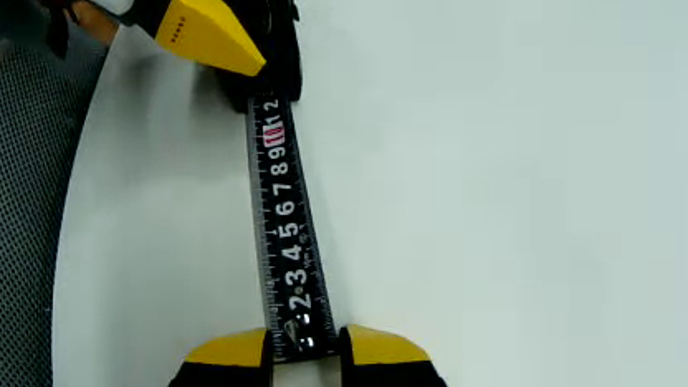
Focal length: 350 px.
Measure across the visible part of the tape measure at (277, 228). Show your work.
Real size ~ 2.2 cm
Endpoints: (257, 233), (311, 222)
Size in the image = sqrt((311 - 257)**2 + (233 - 222)**2) = 55 px
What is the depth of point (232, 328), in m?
0.13
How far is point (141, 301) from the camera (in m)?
0.14
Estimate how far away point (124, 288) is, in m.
0.15
